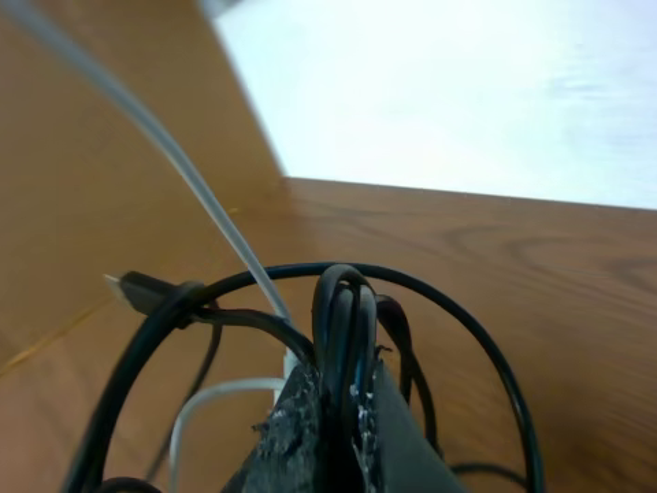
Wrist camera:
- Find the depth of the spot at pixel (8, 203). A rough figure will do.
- It's roughly 27 inches from the lens.
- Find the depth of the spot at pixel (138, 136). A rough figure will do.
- It's roughly 31 inches from the lens.
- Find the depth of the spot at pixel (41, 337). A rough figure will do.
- It's roughly 30 inches from the lens.
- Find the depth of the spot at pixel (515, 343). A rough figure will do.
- It's roughly 16 inches from the lens.
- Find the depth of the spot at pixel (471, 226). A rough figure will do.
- It's roughly 23 inches from the lens.
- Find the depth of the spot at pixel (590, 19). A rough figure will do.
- It's roughly 16 inches from the lens.
